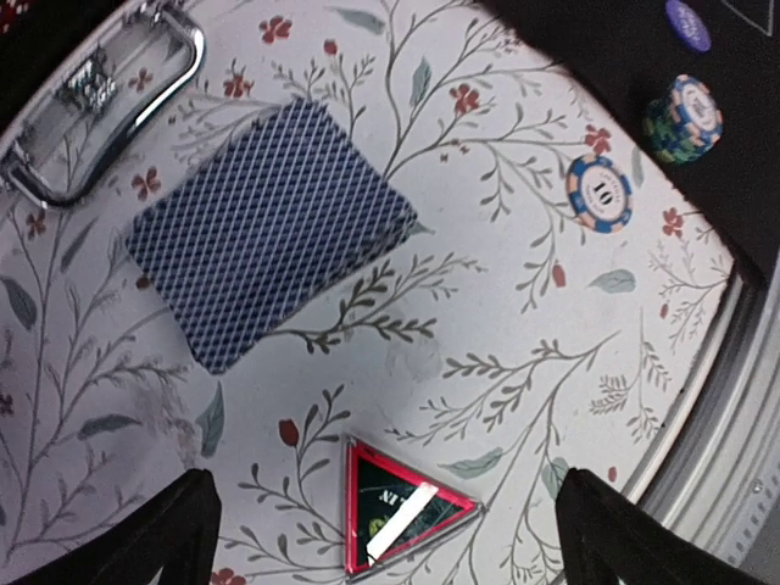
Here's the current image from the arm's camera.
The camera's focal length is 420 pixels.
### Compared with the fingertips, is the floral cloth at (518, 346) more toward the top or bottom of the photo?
The floral cloth at (518, 346) is nearer the top of the photo than the fingertips.

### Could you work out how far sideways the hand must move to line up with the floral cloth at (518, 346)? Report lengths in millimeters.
My estimate is 55 mm to the right.

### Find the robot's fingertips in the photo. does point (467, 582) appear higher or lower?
In the photo, point (467, 582) appears lower than the robot's fingertips.

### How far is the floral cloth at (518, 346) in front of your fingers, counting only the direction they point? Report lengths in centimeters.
Around 8.0 cm forward.

